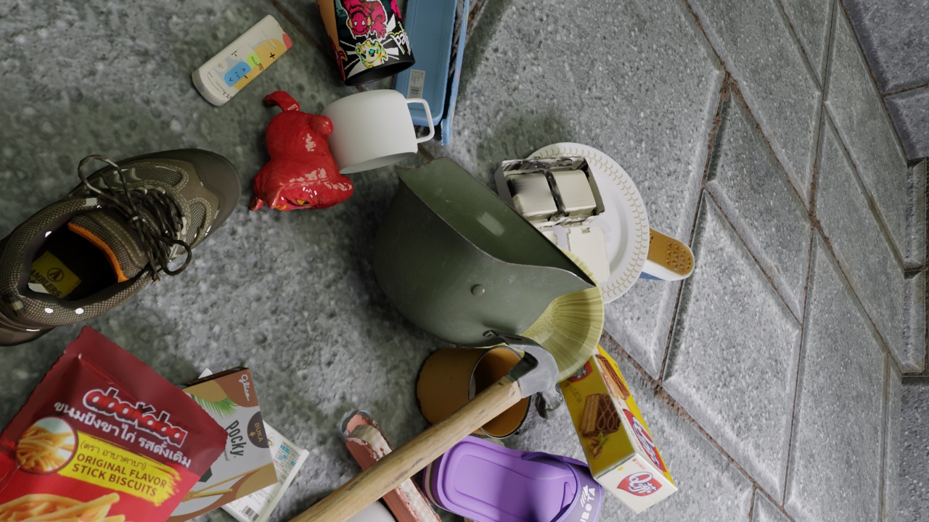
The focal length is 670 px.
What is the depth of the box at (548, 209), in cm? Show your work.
Opposite edges: (495, 172), (609, 271)
Actual span: about 20.7 cm
Span in pixels = sqrt((609 - 495)^2 + (271 - 172)^2) = 151 px
Distance = focal length * actual span / span in pixels = 670 * 20.7 / 151 = 91.8 cm
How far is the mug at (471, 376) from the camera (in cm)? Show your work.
Opposite edges: (415, 396), (531, 396)
Actual span: about 13.4 cm
Span in pixels = 531 - 415 = 116 px
Distance = focal length * actual span / span in pixels = 670 * 13.4 / 116 = 77.4 cm
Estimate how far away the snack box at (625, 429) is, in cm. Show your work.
Opposite edges: (582, 366), (649, 507)
Actual span: about 20.3 cm
Span in pixels = sqrt((649 - 582)^2 + (507 - 366)^2) = 156 px
Distance = focal length * actual span / span in pixels = 670 * 20.3 / 156 = 87.2 cm
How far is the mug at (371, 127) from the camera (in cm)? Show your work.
Opposite edges: (327, 140), (432, 117)
Actual span: about 11.4 cm
Span in pixels = sqrt((432 - 327)^2 + (140 - 117)^2) = 107 px
Distance = focal length * actual span / span in pixels = 670 * 11.4 / 107 = 71.4 cm
